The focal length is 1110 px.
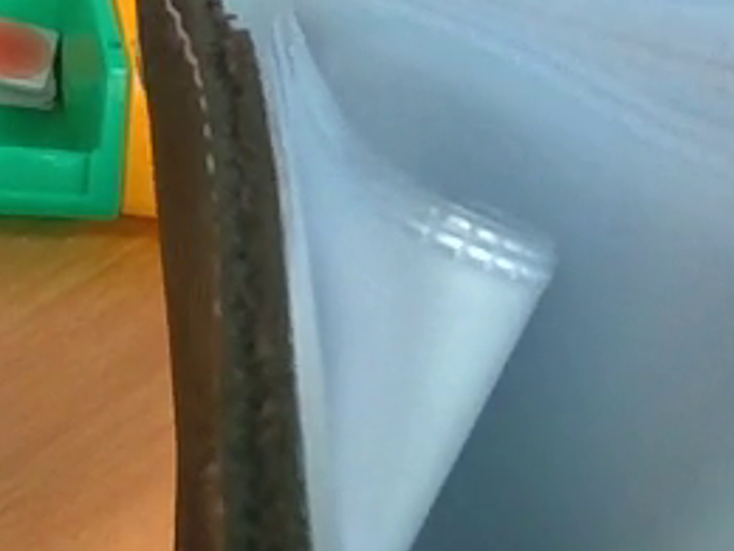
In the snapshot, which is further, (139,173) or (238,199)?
(139,173)

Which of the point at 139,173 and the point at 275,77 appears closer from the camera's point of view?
the point at 275,77

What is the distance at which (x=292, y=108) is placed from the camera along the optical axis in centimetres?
8.5

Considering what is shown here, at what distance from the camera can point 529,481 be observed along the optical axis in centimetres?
9.5

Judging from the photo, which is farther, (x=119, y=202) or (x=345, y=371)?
(x=119, y=202)

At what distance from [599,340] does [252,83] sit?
35 millimetres

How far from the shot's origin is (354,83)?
0.089 meters

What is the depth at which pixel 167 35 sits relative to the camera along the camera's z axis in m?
0.086

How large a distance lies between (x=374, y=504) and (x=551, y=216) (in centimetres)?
2.7

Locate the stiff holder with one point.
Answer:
(238, 289)

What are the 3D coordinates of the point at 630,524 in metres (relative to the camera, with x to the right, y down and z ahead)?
(0.022, 0.021, 0.094)

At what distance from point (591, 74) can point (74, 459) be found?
1.193ft

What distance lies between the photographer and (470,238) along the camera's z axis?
0.279 ft

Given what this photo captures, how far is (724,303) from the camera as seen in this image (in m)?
0.087

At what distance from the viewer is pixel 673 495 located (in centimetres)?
9.2

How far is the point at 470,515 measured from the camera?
0.098 metres

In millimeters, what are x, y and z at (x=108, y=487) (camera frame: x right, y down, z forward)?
(-98, 80, 414)
